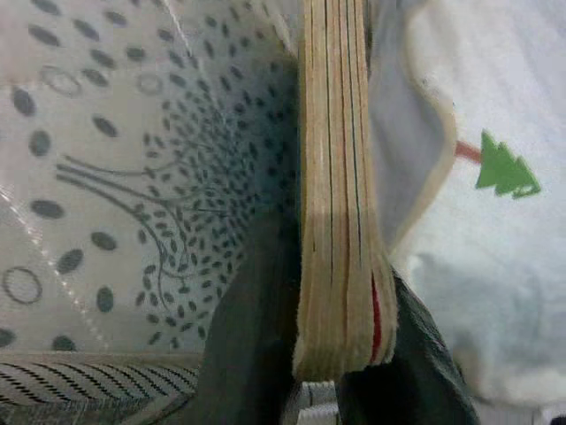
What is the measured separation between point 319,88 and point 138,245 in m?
0.062

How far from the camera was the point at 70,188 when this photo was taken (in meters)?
0.092

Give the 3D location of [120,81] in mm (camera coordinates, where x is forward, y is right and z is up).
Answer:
(110, -51, 40)

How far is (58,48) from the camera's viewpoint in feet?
0.326

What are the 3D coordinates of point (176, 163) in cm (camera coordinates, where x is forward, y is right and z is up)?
(11.5, -3.5, 1.6)

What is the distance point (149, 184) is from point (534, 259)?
0.221m

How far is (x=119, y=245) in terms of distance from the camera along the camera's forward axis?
95mm

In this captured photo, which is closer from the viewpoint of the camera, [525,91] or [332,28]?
[332,28]

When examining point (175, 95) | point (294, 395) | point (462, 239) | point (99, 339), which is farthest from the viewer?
point (462, 239)

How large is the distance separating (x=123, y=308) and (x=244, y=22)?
0.436ft

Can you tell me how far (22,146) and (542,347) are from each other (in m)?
0.309

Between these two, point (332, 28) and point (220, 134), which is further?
point (220, 134)

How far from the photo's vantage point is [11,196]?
3.29 inches

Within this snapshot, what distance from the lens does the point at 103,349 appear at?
3.38 inches

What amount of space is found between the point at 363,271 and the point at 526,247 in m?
0.201

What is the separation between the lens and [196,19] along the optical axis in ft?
0.459

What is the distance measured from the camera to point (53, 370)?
0.269ft

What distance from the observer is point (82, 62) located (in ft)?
0.338

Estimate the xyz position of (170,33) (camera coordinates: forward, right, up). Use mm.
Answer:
(129, -42, 65)

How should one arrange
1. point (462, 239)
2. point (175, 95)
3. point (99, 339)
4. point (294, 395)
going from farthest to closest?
point (462, 239) > point (175, 95) > point (99, 339) > point (294, 395)

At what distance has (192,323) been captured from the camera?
102 mm

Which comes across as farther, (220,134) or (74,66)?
(220,134)
